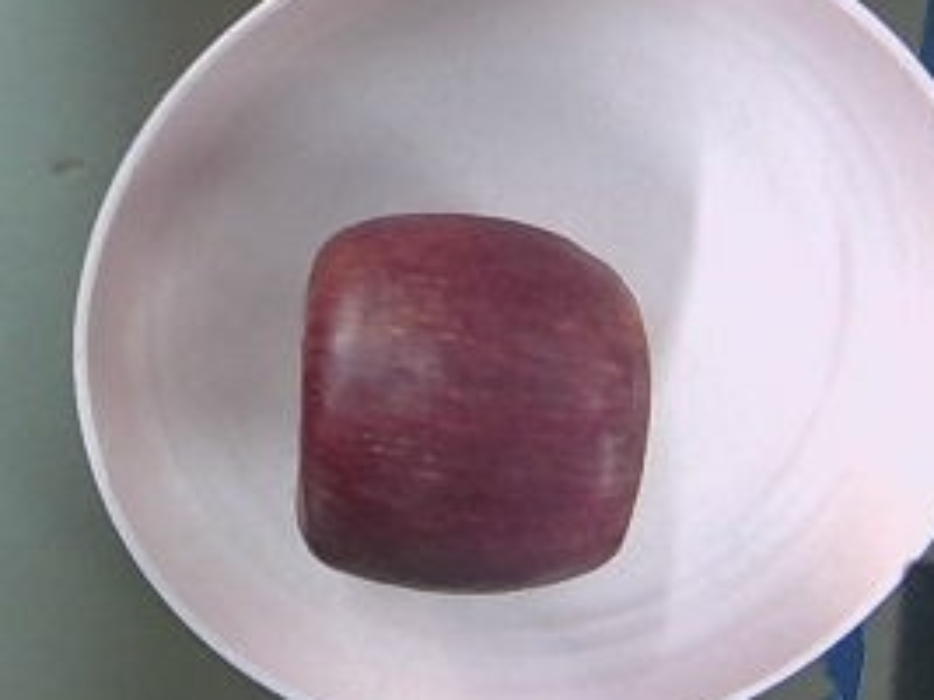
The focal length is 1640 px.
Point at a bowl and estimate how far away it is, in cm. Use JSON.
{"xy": [638, 82], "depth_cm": 34.8}
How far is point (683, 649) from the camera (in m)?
0.381
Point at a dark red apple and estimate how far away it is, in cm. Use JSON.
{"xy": [473, 372], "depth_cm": 29.5}
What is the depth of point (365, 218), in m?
0.359
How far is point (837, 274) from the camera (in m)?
0.362
